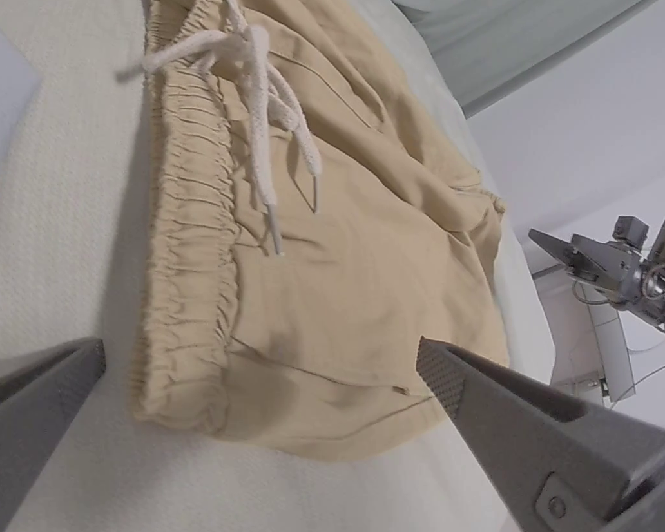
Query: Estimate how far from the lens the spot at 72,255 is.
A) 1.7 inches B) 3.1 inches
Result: B
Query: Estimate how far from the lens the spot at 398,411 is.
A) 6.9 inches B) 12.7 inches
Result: A
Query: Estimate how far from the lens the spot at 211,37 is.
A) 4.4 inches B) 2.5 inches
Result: A
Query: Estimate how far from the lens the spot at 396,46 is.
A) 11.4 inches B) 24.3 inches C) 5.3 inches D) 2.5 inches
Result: B
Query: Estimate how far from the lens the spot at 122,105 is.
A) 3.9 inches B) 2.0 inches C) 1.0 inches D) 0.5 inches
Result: A
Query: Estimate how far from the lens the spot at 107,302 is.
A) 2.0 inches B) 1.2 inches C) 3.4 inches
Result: C
